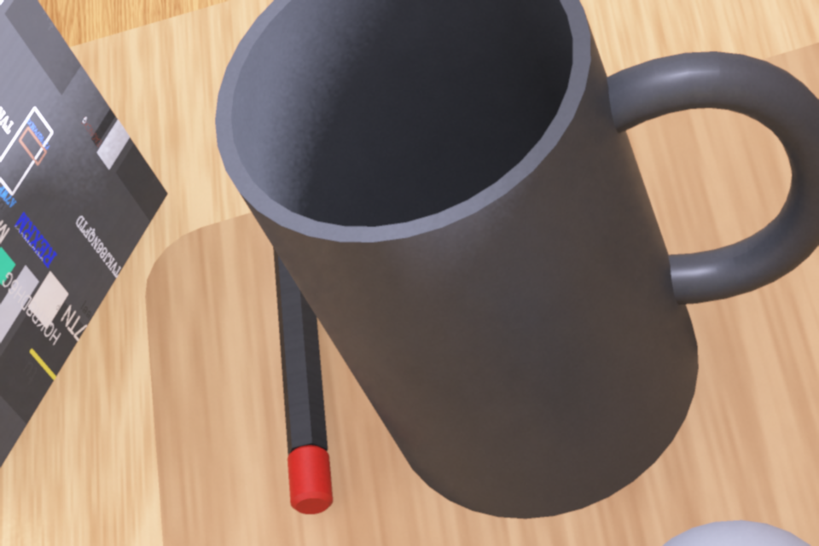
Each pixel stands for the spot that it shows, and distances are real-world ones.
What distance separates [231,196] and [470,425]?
0.12 m

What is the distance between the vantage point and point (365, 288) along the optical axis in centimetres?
34.3

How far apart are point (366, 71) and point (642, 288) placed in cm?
6.7

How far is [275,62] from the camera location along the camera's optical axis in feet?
1.21

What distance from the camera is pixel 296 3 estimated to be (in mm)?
366

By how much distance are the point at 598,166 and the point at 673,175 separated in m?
0.10

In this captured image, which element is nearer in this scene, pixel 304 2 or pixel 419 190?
pixel 304 2

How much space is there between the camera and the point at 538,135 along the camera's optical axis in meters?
0.41

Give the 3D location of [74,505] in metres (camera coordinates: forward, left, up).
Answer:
(0.445, 0.073, -0.051)

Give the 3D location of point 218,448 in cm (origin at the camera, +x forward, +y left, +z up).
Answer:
(44.2, 4.1, -3.8)

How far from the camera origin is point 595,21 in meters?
0.48

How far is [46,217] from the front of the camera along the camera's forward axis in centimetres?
44.8

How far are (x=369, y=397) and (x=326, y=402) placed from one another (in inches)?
1.75

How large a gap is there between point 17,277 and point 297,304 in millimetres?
61

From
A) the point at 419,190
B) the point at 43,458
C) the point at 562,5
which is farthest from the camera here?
the point at 43,458

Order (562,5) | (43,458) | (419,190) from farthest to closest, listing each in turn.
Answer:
(43,458)
(419,190)
(562,5)

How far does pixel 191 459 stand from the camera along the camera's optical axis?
0.44 metres

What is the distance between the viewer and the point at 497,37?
0.38 meters

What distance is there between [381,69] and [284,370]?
0.08 meters

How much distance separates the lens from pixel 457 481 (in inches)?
15.89

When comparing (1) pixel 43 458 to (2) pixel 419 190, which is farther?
(1) pixel 43 458

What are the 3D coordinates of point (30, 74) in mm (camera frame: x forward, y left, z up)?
(432, 80, 42)
